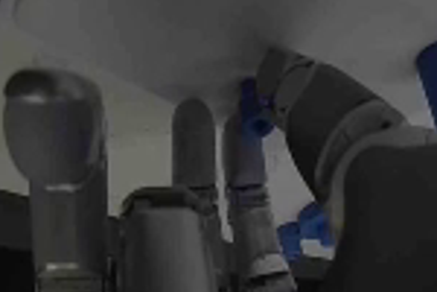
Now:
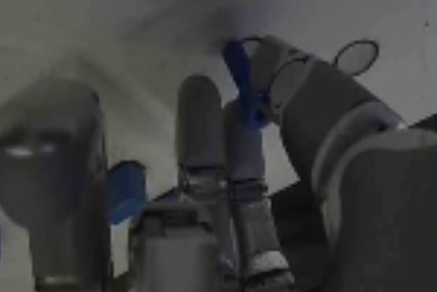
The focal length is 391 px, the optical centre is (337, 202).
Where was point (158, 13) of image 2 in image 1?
out of view
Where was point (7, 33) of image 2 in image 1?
out of view
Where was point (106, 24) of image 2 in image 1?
out of view
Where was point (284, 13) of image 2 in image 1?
out of view
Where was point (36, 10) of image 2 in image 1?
out of view
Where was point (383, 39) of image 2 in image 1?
out of view
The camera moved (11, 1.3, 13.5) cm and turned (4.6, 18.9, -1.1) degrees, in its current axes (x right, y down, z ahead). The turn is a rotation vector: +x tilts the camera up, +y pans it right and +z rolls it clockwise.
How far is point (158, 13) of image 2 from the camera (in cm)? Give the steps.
Match in image 1: out of view, so can't triangulate
Estimated depth ≈ 11.9 cm
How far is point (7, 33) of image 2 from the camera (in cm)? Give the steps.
Match in image 1: out of view, so can't triangulate
Estimated depth ≈ 9.4 cm
